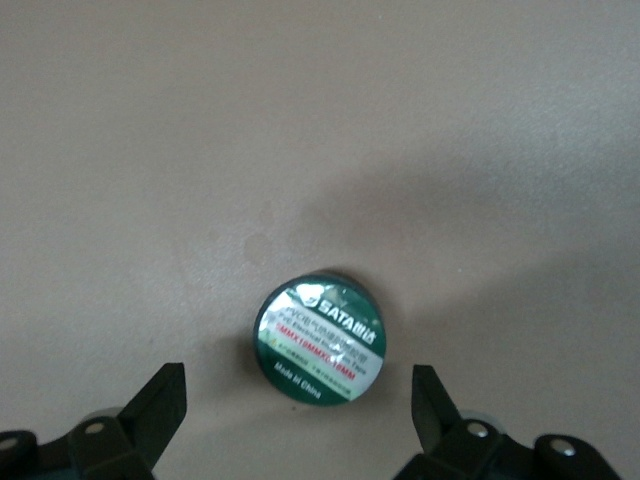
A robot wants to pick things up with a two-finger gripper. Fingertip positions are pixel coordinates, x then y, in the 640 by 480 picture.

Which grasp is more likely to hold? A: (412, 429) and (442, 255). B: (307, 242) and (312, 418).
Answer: B

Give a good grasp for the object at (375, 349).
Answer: [[243, 292], [403, 372]]

